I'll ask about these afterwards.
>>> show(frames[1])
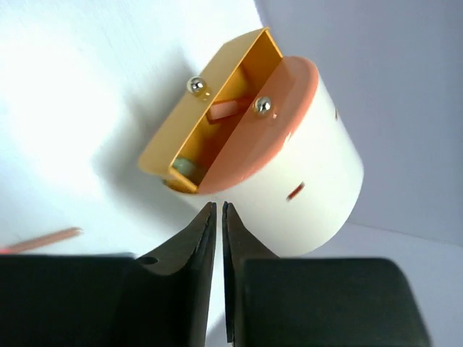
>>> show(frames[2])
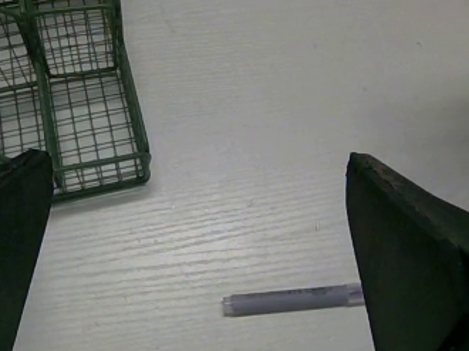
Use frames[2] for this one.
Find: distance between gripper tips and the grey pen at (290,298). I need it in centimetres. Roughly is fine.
I'd put it at 25 centimeters.

